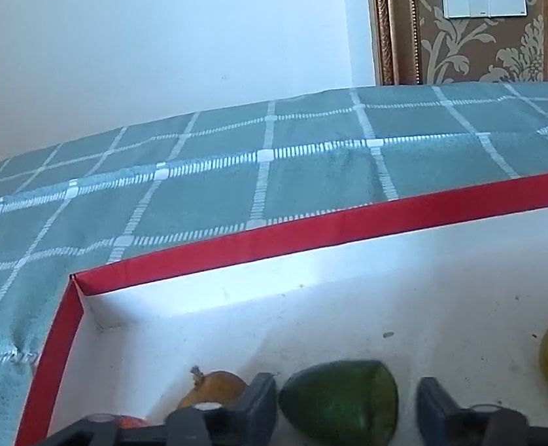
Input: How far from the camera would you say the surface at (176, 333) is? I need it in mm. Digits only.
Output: 223
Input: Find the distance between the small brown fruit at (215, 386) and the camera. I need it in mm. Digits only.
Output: 159
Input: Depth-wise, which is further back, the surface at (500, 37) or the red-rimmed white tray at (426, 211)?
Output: surface at (500, 37)
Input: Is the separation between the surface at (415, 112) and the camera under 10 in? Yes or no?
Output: no
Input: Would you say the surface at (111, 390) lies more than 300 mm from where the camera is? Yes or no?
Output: no
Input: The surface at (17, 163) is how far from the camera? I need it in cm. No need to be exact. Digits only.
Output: 56
